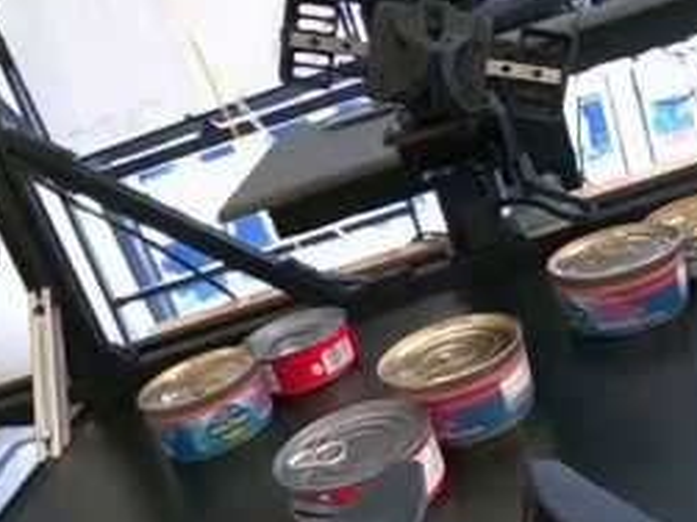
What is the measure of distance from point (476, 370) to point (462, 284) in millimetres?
274

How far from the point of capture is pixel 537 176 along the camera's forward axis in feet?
2.51

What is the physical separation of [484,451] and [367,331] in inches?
10.19

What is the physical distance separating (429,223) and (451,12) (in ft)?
0.97

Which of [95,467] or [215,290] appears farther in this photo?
[215,290]

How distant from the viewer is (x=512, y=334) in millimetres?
518

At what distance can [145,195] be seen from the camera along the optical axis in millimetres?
708

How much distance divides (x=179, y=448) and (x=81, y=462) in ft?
0.39

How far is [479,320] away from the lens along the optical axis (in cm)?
54.6

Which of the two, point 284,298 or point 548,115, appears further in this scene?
point 284,298

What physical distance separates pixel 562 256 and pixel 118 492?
1.088 feet

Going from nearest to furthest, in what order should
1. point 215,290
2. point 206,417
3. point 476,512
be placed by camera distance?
point 476,512 < point 206,417 < point 215,290

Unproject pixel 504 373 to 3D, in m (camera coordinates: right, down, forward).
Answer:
(0.085, 0.061, 0.488)

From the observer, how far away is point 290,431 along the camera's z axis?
590 mm

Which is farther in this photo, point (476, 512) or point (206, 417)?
point (206, 417)

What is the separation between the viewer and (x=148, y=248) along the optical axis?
0.81 m

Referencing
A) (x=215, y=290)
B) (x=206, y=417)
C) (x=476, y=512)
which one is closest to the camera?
(x=476, y=512)

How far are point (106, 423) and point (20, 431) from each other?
10.9 centimetres

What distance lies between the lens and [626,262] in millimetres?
552

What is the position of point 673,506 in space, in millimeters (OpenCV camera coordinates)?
(139, 105, 372)

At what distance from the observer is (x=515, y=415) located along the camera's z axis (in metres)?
0.49

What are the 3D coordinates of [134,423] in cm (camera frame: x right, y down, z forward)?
(-16.5, 12.7, 70.8)

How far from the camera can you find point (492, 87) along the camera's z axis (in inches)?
23.47
